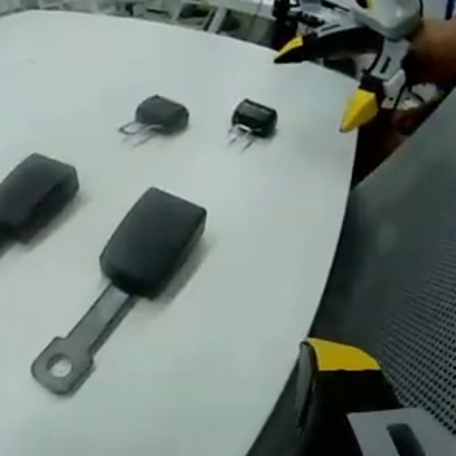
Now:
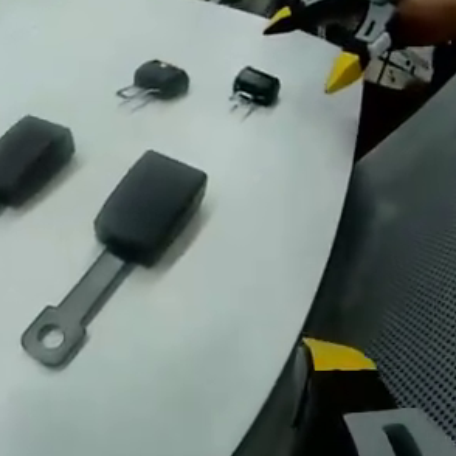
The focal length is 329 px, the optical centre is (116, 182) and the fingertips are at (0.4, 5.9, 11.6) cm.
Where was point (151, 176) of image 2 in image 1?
[153, 212]
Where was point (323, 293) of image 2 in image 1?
[320, 320]
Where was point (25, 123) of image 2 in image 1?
[32, 161]
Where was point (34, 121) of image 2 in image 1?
[41, 160]
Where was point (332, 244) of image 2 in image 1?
[329, 271]
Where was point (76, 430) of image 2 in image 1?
[84, 453]
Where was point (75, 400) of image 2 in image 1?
[82, 426]
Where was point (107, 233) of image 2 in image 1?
[112, 268]
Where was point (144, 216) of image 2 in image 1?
[148, 251]
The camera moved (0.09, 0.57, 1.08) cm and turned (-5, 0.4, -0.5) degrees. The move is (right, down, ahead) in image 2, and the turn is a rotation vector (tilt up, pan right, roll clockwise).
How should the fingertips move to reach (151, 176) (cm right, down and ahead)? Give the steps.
Match in image 1: (153, 212)
Lens distortion: small
Without the rotation = (153, 212) rotated by (5, -0.4, 0.5) degrees = (150, 184)
Disparity in y = 184 − 176 = 8 px, too small to triangulate
Estimated depth ≈ 22.0 cm
Right of the camera = (x − centre x) × depth / focal length = (151 − 116) × 22.0 / 329 = 2.3 cm
Down from the camera = (y − centre y) × depth / focal length = (176 − 182) × 22.0 / 329 = -0.4 cm
Offset = (right, down, depth) − fingertips = (2.3, -0.4, 22.0) − (0.4, 5.9, 11.6) = (1.9, -6.3, 10.4) cm
Between the fingers? no
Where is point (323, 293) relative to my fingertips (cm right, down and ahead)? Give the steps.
Match in image 1: (320, 320)
Lens distortion: too large to triangulate
Estimated depth ≈ 20.9 cm
Right of the camera ≈ 16.1 cm
Down from the camera ≈ 8.7 cm
Offset = (right, down, depth) − fingertips = (16.1, 8.7, 20.9) − (0.4, 5.9, 11.6) = (15.7, 2.8, 9.3) cm
Between the fingers? no
